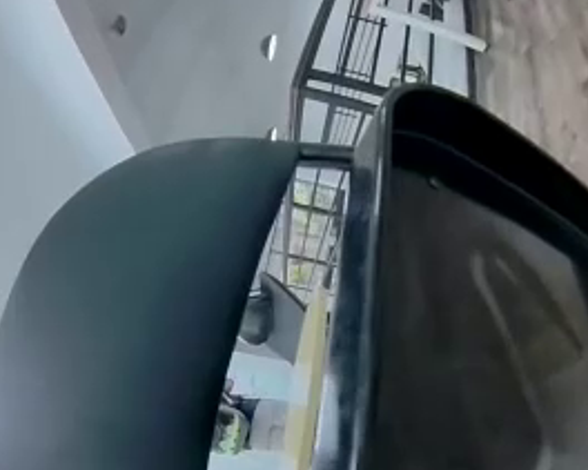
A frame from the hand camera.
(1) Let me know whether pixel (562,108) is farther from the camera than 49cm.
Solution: Yes
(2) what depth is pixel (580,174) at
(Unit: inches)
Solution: 33.4in
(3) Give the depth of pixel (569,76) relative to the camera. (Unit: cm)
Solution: 99.4cm
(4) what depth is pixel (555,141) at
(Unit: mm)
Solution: 1011mm
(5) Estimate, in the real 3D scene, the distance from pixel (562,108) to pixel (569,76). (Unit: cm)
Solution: 12.7cm
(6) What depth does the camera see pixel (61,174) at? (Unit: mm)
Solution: 2845mm
